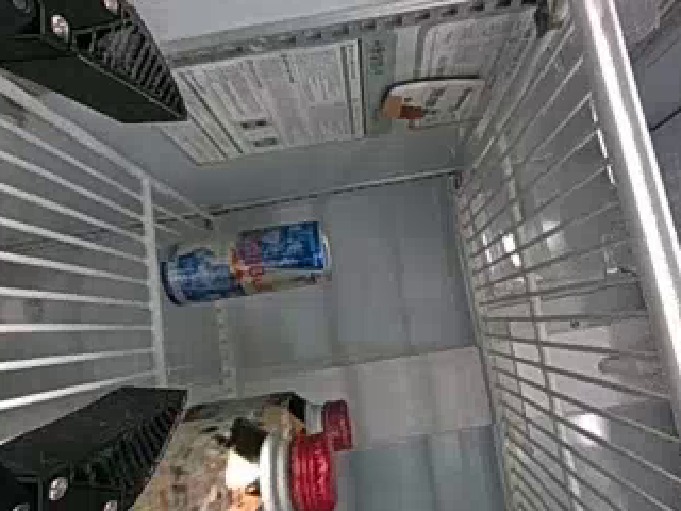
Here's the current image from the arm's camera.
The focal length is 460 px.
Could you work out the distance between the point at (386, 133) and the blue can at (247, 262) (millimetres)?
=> The distance is about 153 mm.
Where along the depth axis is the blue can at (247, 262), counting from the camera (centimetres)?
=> The camera is 36.2 cm from the blue can at (247, 262).
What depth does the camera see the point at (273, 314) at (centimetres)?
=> 53.1 cm or so.
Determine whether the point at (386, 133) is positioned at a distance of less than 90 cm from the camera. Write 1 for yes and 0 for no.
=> 1
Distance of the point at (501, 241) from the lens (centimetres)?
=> I'd estimate 38.4 cm.
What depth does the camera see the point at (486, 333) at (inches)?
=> Roughly 18.6 in from the viewpoint.
